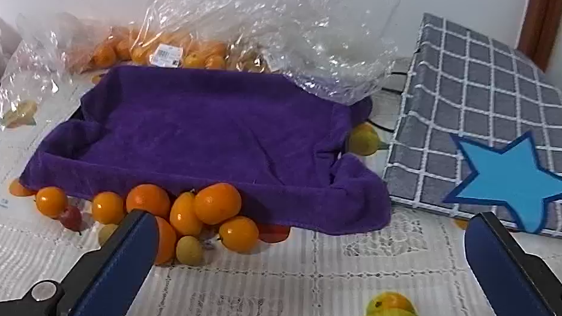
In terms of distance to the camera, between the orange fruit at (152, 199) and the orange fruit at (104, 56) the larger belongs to the orange fruit at (104, 56).
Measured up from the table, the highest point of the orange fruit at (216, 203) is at 48 mm.
